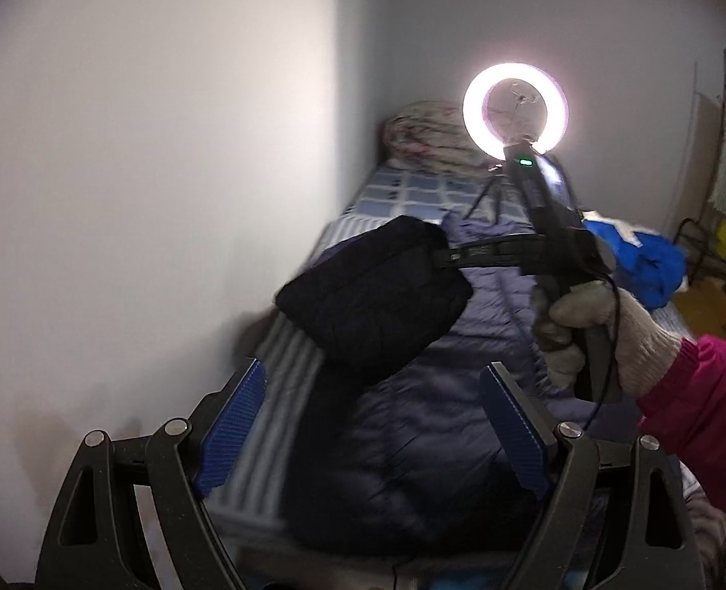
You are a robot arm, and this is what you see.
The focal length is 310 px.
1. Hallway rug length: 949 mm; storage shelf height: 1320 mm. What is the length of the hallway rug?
949 mm
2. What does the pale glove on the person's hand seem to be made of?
It seems to be made of knitted fabric.
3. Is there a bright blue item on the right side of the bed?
Yes, there is.
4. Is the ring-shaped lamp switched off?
No, the ring-shaped lamp is glowing brightly.
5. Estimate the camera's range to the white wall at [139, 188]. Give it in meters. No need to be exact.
Maybe 0.21 meters.
